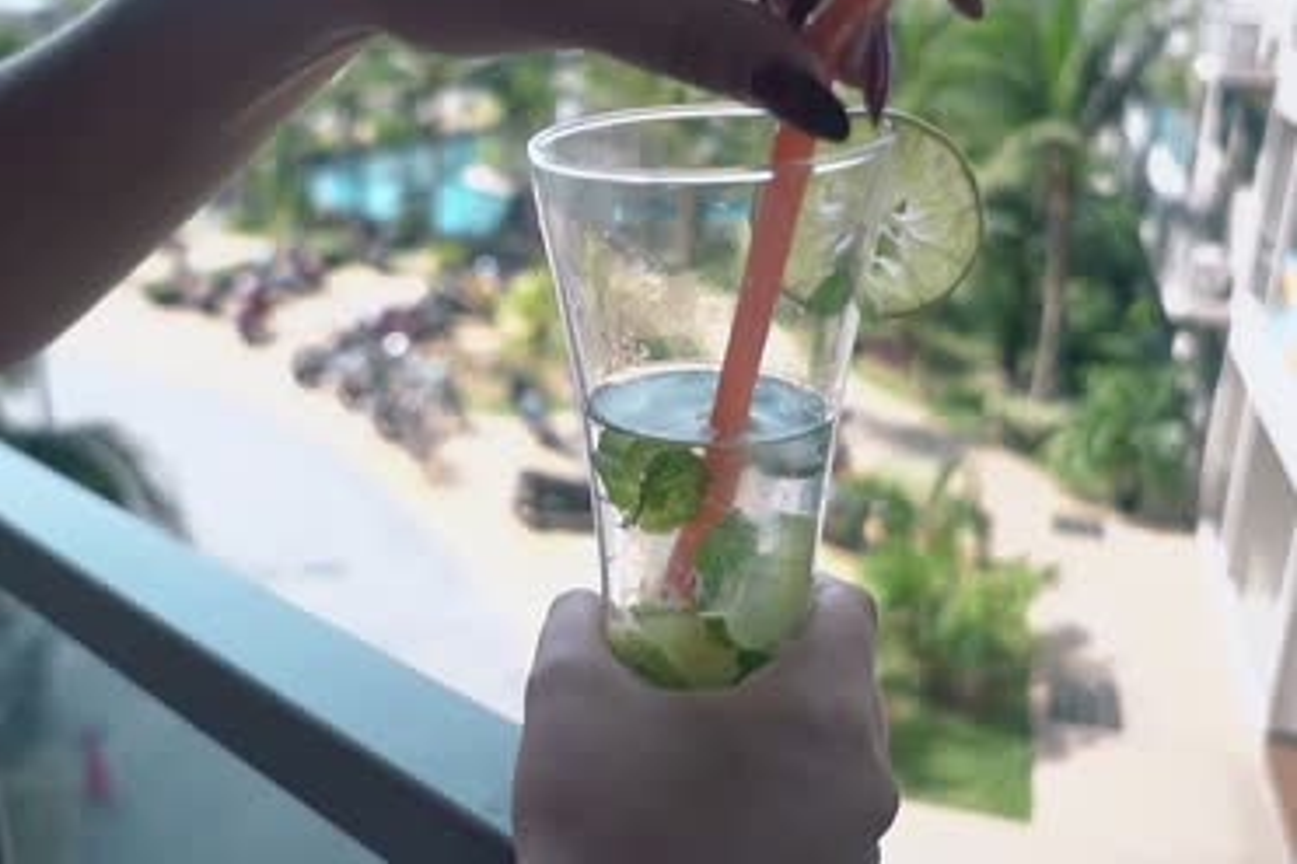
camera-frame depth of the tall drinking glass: 21.7 in.
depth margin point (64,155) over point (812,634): 3.6 in.
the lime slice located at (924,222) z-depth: 22.0 in.
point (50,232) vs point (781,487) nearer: Point (781,487).
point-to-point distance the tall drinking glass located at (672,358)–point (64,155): 7.6 in.
